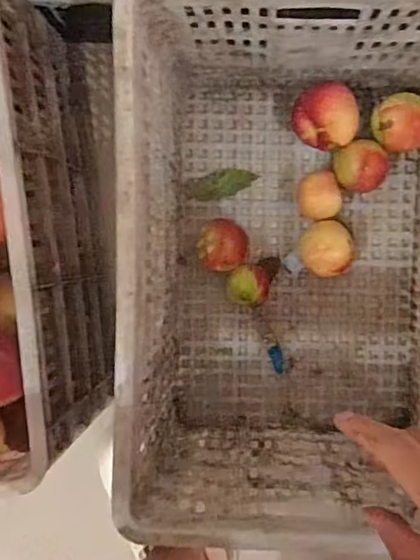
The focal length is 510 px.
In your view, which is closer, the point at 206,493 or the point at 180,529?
the point at 180,529

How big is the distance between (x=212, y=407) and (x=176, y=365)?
0.074m

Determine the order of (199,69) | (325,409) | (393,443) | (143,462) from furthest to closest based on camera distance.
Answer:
(325,409) > (199,69) > (143,462) > (393,443)

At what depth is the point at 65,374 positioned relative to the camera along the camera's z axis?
0.521 meters

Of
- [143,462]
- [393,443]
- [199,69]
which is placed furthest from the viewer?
[199,69]

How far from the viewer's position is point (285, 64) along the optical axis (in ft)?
1.855

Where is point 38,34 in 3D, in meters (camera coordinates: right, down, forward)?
(-0.182, -0.262, 0.564)

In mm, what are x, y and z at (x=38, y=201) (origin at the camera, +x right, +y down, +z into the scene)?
(-166, -77, 514)

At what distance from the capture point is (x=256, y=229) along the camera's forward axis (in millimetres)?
681

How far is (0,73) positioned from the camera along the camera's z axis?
44.4 centimetres

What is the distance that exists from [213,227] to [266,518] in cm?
32.7

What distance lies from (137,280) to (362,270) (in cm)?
34.7

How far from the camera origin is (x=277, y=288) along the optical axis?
0.680 metres

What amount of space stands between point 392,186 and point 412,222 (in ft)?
0.180

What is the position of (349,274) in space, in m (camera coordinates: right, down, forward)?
(0.185, -0.007, 0.670)

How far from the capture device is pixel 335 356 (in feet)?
2.222

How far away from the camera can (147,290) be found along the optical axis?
0.469 meters

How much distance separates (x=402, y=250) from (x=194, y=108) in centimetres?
32.7

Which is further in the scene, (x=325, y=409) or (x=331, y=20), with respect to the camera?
(x=325, y=409)

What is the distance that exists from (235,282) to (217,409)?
179 mm

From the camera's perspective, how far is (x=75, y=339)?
576 mm

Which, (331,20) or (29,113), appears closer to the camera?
(331,20)

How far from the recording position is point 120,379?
0.436 metres
